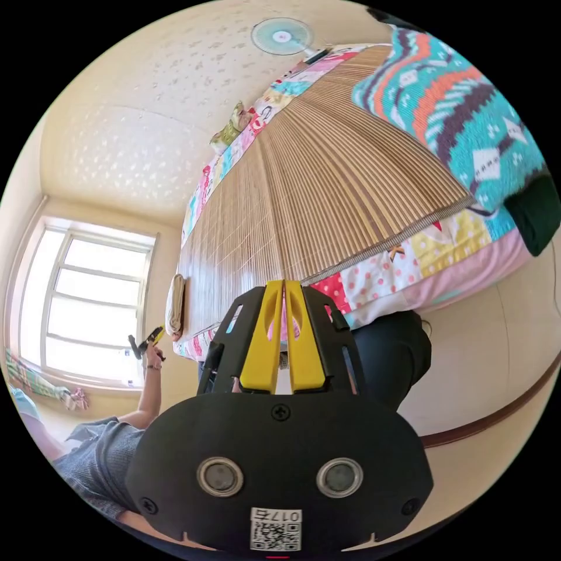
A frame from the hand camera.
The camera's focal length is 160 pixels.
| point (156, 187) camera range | 131.2cm |
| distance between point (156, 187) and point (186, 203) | 43.4cm |
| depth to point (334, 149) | 28.3cm |
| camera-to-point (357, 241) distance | 23.2cm |
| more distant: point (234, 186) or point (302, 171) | Point (234, 186) |
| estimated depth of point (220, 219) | 70.2cm |
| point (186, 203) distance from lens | 165.9cm |
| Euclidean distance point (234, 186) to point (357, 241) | 67.4cm |
